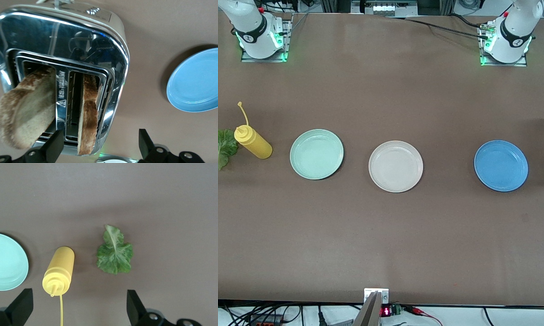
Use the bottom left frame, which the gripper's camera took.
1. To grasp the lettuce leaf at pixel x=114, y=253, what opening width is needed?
I'd put it at 113 mm.
